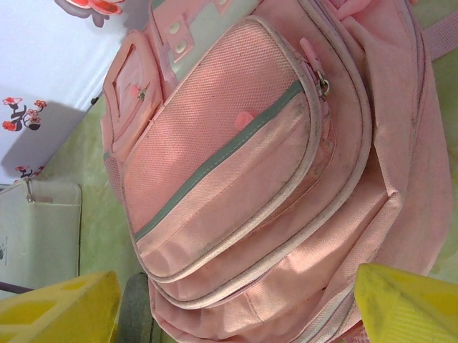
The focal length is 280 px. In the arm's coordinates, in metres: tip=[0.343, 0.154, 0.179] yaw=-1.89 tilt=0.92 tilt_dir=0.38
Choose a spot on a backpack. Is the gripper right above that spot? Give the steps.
Backpack: pixel (275, 157)
Spot straight below the gripper: (339, 258)
Error right in the picture ≈ -0.024 m
Error up in the picture ≈ 0.062 m
Picture right, in the arm's axes = (cos(yaw), sin(yaw)) = (cos(-1.89), sin(-1.89)) = (-0.314, -0.949)
Picture up, in the arm's axes = (-sin(yaw), cos(yaw)) = (0.949, -0.314)
Move = error right · picture right + error up · picture up = -0.024 · (-0.314, -0.949) + 0.062 · (0.949, -0.314) = (0.066, 0.003) m
New position = tip + move = (0.343, 0.154) + (0.066, 0.003) = (0.409, 0.157) m
Length of the move = √(0.066² + 0.003²) = 0.066 m
Lined up (within 0.02 m)? 0.066 ≥ 0.02, so no
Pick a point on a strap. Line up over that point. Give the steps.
Strap: pixel (441, 35)
Spot straight below the gripper: (339, 258)
Error right in the picture ≈ 0.067 m
Error up in the picture ≈ 0.156 m
Picture right, in the arm's axes = (cos(yaw), sin(yaw)) = (cos(-1.89), sin(-1.89)) = (-0.314, -0.949)
Picture up, in the arm's axes = (-sin(yaw), cos(yaw)) = (0.949, -0.314)
Move = error right · picture right + error up · picture up = 0.067 · (-0.314, -0.949) + 0.156 · (0.949, -0.314) = (0.127, -0.113) m
New position = tip + move = (0.343, 0.154) + (0.127, -0.113) = (0.470, 0.041) m
Length of the move = √(0.127² + (-0.113)²) = 0.170 m
Already lined up (within 0.02 m)? 0.170 ≥ 0.02, so no
